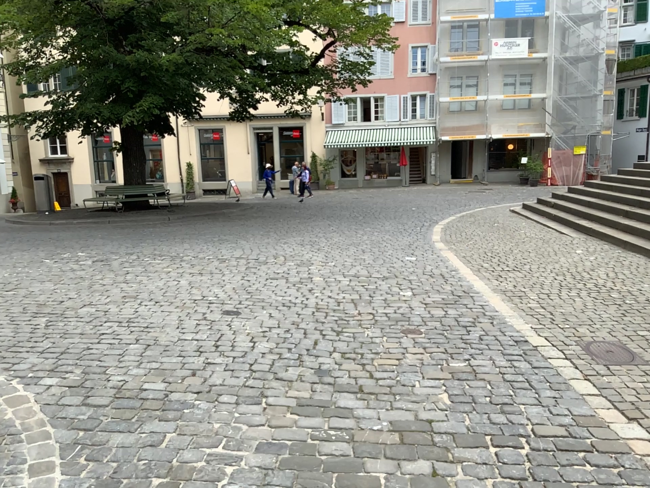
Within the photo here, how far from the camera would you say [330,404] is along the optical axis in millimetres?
3330

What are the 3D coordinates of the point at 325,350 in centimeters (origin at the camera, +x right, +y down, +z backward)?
(4, 83, -425)

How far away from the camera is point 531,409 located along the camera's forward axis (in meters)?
3.27

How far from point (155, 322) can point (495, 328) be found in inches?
120

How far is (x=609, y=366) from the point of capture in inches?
155

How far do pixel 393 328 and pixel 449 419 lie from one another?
1733 millimetres

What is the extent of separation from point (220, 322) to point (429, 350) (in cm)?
186

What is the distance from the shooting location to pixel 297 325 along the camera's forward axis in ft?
15.9

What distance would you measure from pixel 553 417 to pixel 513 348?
1.18m

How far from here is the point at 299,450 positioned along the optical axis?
9.13ft

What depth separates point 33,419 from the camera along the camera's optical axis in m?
3.07

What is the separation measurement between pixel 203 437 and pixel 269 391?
682 millimetres

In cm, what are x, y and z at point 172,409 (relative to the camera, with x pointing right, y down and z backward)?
(-86, 97, -320)

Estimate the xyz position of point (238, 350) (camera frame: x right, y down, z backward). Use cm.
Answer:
(-63, 82, -421)

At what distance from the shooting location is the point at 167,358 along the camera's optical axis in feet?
13.2

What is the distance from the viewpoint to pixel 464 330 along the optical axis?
4773 mm

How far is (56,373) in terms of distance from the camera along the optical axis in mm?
3760
